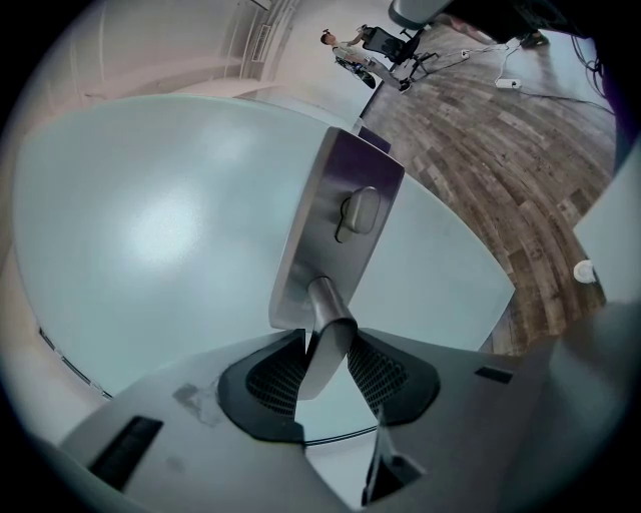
What's the camera depth reading for point (x=408, y=160), in metres?
approx. 1.4 metres

How far away does point (x=393, y=138) sit from the point where this was shot, in metres?
approx. 1.7 metres

Need depth of point (x=393, y=121) from the camera. (in metres)
approx. 1.7 metres

